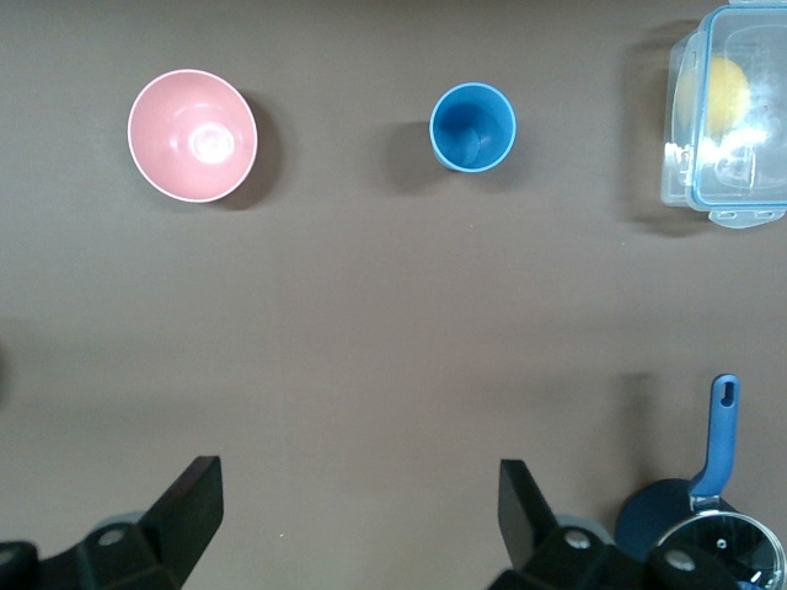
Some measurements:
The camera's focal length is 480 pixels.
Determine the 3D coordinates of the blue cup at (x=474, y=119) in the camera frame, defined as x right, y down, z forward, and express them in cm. [8.7, -20.0, 53.5]
